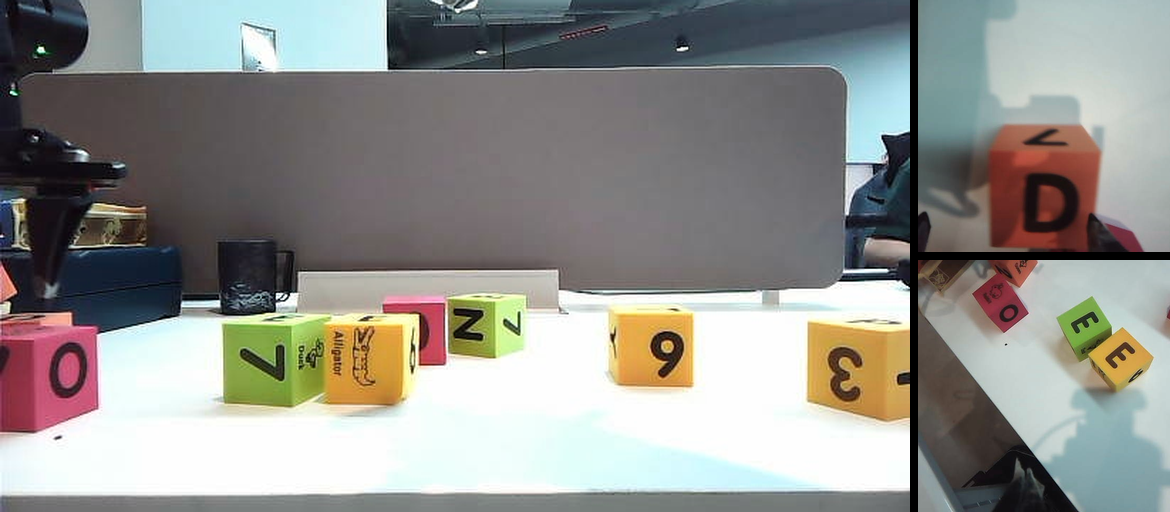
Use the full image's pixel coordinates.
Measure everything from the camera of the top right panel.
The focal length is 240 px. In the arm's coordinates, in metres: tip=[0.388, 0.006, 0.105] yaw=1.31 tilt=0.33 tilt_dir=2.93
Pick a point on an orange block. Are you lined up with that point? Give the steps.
Orange block: at (1044, 184)
Going straight down, the gripper lands at: (1011, 201)
Error right in the image ≈ 0.015 m
Error up in the image ≈ 0.010 m
Image right, in the arm's axes = (cos(yaw), sin(yaw)) = (cos(1.31), sin(1.31)) = (0.258, 0.966)
Image up, in the arm's axes = (-sin(yaw), cos(yaw)) = (-0.966, 0.258)
Move = error right * image right + error up * image up = 0.015 * (0.258, 0.966) + 0.010 * (-0.966, 0.258) = (-0.006, 0.017) m
New position = tip + move = (0.388, 0.006) + (-0.006, 0.017) = (0.382, 0.023) m
Length of the move = sqrt((-0.006)^2 + 0.017^2) = 0.018 m
Lined up (within 0.02 m)? 0.018 < 0.02, so yes
